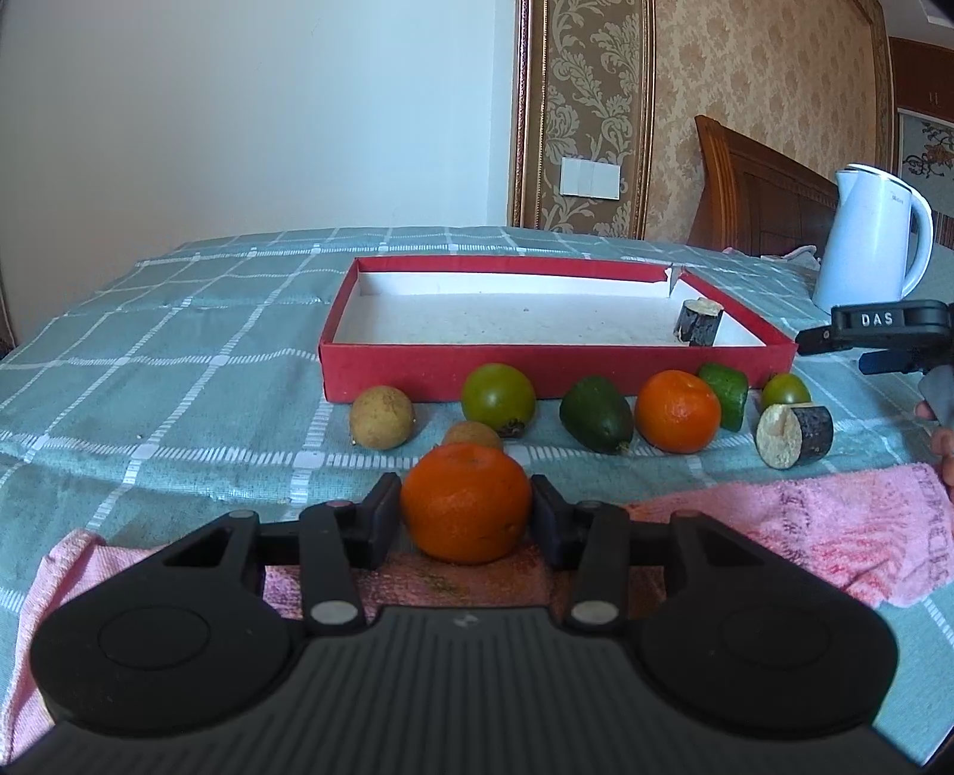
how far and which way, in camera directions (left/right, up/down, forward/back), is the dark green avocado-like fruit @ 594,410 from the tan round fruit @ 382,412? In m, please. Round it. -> 0.09 meters to the right, 0.00 meters up and 0.01 meters forward
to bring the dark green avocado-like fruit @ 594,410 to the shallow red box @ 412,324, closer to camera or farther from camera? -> farther
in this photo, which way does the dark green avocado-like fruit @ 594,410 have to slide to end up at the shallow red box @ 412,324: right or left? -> left
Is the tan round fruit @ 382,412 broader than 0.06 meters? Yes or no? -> no
